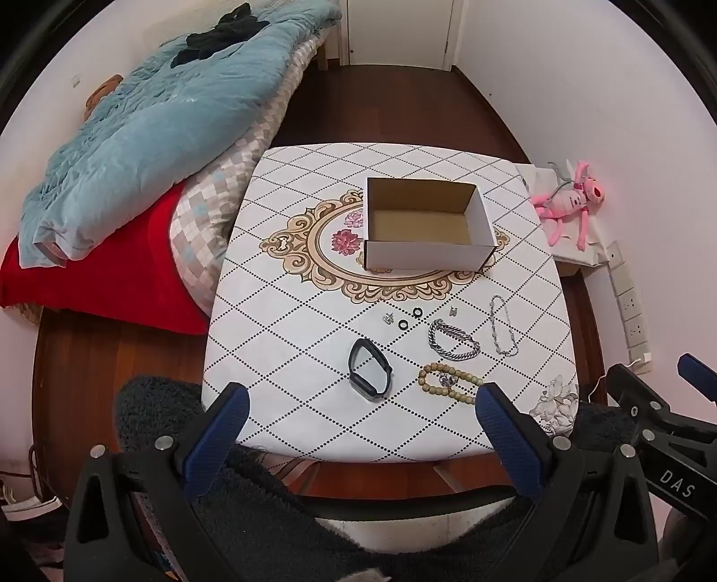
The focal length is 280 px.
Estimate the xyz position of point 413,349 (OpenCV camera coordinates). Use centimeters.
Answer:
(6.8, 5.9, 35.0)

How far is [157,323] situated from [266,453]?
1.566 ft

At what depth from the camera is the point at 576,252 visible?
699 mm

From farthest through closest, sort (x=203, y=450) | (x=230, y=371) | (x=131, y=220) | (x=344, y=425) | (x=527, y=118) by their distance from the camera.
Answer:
(x=527, y=118) > (x=131, y=220) > (x=230, y=371) > (x=344, y=425) > (x=203, y=450)

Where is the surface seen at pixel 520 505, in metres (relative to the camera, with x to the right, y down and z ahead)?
(0.228, 0.289, 0.264)

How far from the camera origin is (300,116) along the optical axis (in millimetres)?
1263

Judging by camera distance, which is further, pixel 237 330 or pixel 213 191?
pixel 213 191

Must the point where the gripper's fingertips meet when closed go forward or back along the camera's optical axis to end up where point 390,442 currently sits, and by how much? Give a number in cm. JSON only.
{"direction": "forward", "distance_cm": 17.5}

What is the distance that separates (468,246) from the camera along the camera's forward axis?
0.334m

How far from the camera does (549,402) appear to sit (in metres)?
0.316

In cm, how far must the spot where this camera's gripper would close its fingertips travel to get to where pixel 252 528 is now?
23.9

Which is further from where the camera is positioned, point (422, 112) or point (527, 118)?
point (422, 112)

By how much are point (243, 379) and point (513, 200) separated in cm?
56.1

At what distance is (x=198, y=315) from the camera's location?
0.498m

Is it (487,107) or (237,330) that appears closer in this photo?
(237,330)

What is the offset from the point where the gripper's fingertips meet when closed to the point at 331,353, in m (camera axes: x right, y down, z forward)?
(-0.037, 0.029, 0.218)

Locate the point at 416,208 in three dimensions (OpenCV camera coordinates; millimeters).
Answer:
(93, -159, 432)

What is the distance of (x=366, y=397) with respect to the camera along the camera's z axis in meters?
0.327

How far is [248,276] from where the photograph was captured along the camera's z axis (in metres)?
0.389

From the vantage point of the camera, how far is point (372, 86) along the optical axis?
4.659 feet

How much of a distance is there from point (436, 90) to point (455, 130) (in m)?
0.561

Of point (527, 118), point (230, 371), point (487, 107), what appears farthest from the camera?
point (487, 107)

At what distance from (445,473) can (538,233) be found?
1.940ft

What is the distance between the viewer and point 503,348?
13.73 inches

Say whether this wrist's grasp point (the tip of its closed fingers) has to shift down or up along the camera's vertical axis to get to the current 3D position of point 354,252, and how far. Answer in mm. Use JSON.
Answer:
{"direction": "up", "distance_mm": 111}

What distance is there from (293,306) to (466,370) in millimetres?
250

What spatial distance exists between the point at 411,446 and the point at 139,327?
41.89 inches
